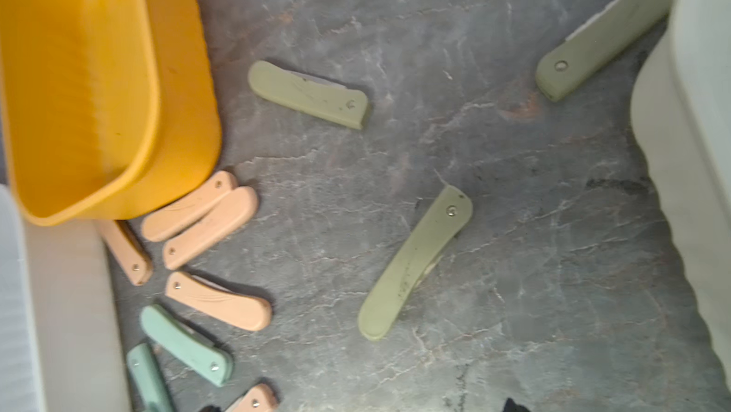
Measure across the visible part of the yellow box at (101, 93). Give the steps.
Real size ≈ 15.4 cm
Opposite edges: (0, 104), (212, 82)
Size in the image = √((212 − 0)² + (104 − 82)²) = 213 px
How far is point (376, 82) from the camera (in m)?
0.201
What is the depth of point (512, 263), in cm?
17.2
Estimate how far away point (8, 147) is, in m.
0.223
